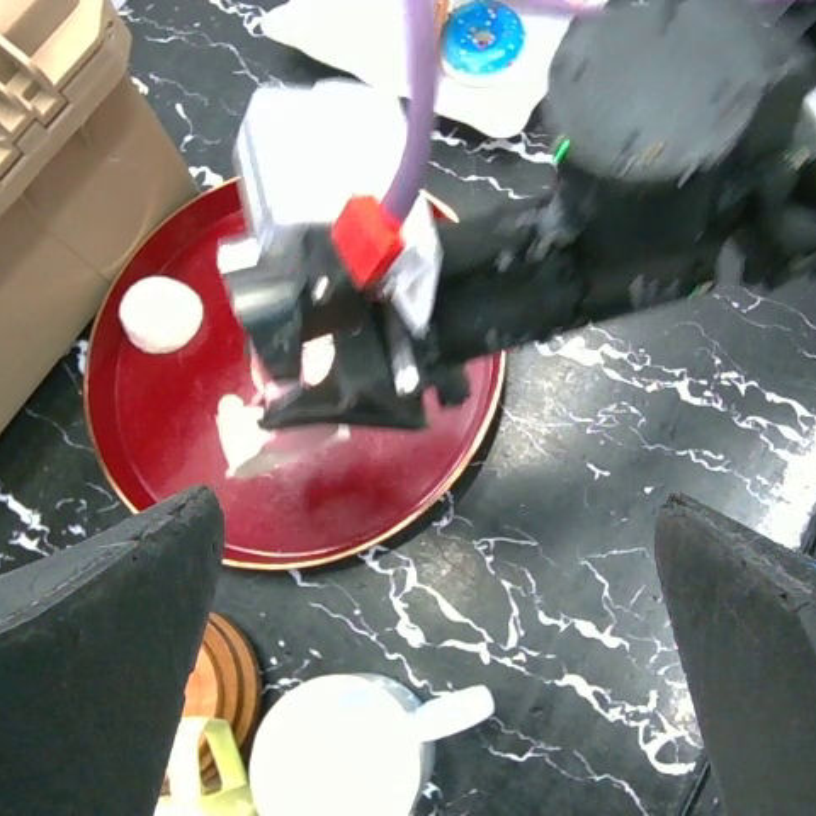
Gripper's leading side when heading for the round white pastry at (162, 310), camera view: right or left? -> Left
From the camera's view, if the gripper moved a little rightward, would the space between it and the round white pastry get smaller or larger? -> Larger
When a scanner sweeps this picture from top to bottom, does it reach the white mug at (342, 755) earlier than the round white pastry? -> No
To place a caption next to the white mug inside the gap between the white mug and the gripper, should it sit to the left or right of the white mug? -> Right
